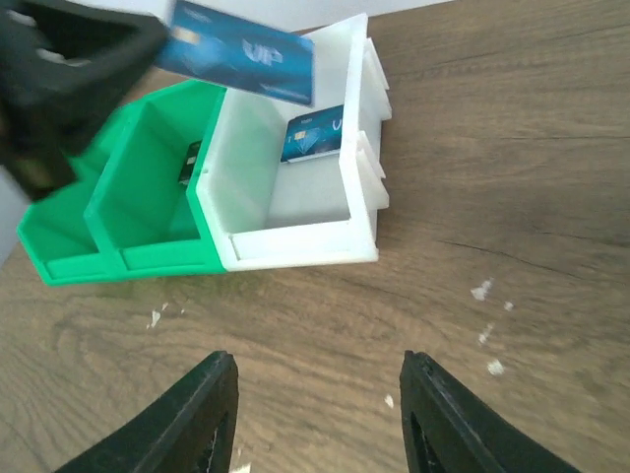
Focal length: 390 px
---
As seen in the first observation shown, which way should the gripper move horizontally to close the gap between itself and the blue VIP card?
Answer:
left
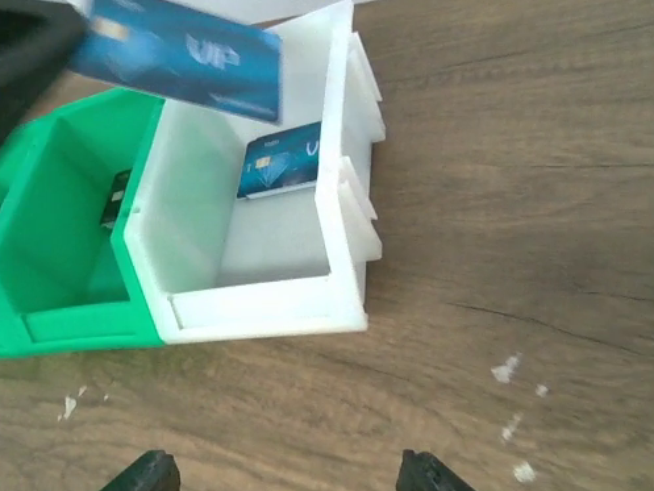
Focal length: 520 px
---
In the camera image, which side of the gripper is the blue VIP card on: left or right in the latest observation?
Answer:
left
